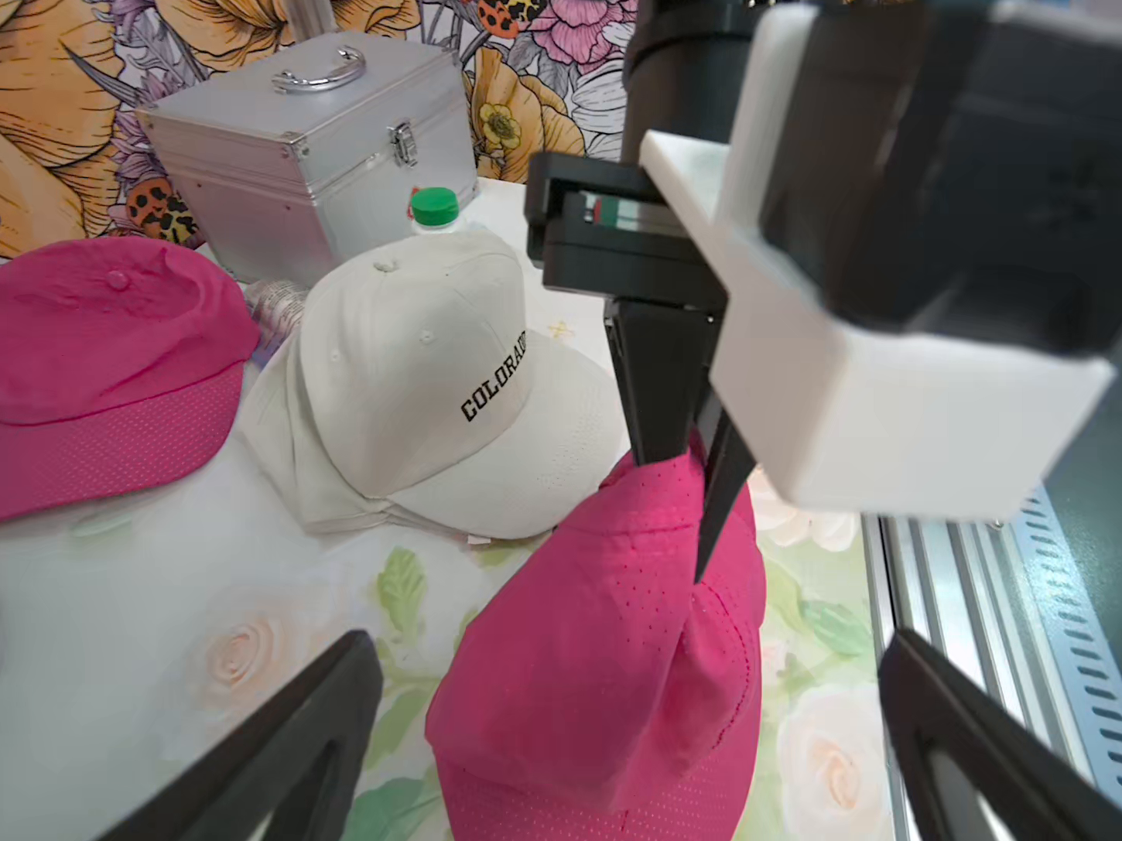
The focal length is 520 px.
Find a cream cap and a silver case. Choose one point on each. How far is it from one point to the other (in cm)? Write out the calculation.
Cream cap: at (423, 384), depth: about 33.9 cm
Silver case: at (311, 149), depth: about 42.2 cm
Gap across the image: about 21.5 cm
Depth gap = 42.2 - 33.9 = 8.3 cm
Distance = sqrt(gap across the image^2 + depth gap^2) = sqrt(21.5^2 + 8.3^2) = 23.0 cm
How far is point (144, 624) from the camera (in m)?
0.32
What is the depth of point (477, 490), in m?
0.37
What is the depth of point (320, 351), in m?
0.34
